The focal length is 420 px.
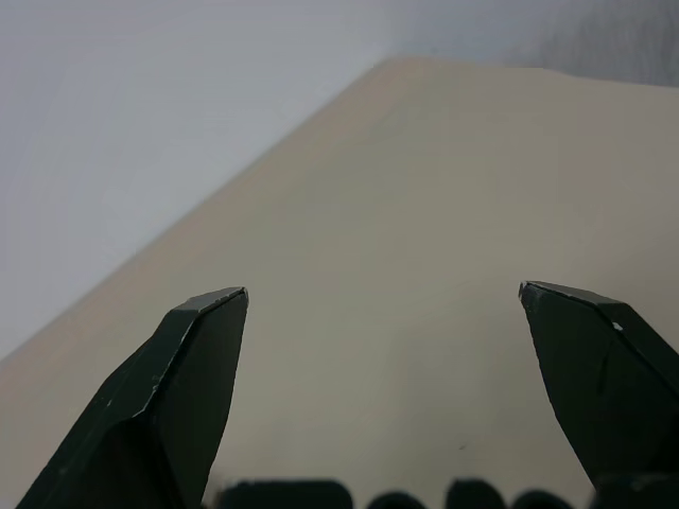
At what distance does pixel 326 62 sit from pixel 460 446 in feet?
1.757

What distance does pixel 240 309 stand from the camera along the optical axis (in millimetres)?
98

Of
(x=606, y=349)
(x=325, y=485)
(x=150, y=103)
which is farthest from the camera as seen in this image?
(x=150, y=103)

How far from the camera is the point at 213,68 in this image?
1.735ft

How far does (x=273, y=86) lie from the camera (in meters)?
0.561

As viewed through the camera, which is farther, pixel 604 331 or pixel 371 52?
pixel 371 52

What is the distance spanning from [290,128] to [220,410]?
55.5cm

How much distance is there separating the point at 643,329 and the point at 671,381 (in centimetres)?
1.2

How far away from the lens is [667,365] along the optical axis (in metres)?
0.063

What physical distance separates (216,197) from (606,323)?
54.0cm

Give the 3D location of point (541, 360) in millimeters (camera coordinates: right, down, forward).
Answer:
(46, 24, 93)

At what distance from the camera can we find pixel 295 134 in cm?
57.0

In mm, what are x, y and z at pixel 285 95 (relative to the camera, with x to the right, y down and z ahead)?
(-66, -217, 572)

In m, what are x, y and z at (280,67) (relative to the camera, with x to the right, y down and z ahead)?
(-0.071, -0.248, 0.551)

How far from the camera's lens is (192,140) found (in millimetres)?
564

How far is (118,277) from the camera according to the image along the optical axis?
22.07 inches

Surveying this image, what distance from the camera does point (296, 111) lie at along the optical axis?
0.585m

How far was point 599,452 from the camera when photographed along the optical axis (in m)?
0.073

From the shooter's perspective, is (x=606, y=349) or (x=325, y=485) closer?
(x=325, y=485)

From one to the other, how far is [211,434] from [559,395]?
0.070 m

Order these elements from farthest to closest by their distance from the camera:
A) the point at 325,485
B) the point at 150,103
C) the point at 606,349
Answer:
the point at 150,103 → the point at 606,349 → the point at 325,485

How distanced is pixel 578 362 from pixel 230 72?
55.4 centimetres
